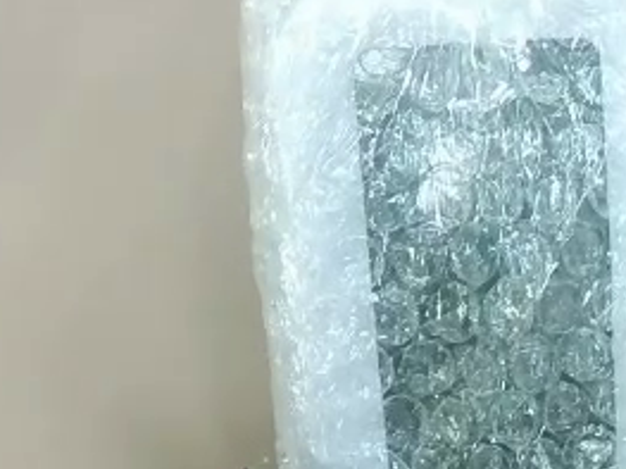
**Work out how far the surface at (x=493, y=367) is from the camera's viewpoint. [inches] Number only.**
5.6

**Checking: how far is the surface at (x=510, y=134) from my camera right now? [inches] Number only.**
5.4

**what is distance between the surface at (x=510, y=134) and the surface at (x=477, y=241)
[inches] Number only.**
0.7

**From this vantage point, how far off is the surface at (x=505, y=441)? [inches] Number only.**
5.7

